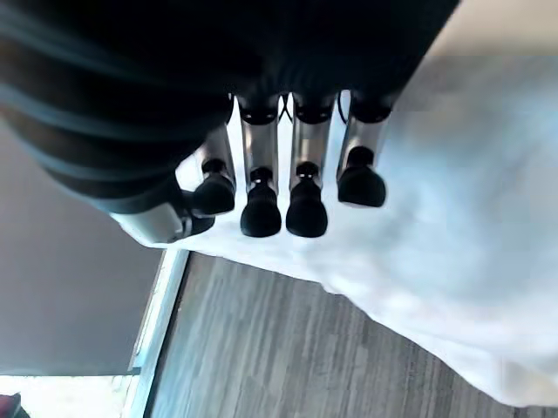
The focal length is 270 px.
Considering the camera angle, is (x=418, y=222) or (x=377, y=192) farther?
(x=418, y=222)

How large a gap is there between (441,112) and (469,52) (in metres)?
0.029

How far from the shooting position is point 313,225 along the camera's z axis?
0.117 meters

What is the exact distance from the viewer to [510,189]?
0.492 feet

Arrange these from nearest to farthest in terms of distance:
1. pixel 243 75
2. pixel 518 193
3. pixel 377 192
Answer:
pixel 243 75, pixel 377 192, pixel 518 193

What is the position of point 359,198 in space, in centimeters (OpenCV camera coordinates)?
(3.8, -0.9, 11.2)

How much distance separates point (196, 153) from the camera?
11.8 cm

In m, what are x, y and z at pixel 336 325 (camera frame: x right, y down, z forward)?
(0.202, 0.292, 0.782)

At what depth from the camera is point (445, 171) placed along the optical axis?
6.51 inches

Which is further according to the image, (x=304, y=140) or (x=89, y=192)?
(x=304, y=140)

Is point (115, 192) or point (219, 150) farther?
point (219, 150)

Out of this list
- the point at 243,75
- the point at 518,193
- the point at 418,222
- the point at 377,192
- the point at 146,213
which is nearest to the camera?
the point at 243,75

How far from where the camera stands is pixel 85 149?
0.202ft

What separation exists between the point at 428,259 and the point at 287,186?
122 mm

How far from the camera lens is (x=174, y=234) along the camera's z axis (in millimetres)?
102

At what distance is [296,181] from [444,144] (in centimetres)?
9.5

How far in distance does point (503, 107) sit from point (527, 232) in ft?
0.243

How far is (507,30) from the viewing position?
0.383ft

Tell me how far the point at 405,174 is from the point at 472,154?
36 mm

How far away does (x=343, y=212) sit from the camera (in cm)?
21.9

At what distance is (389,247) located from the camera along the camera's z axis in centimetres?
22.4

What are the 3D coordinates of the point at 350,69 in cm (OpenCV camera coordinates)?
(2.1, -3.9, 7.0)
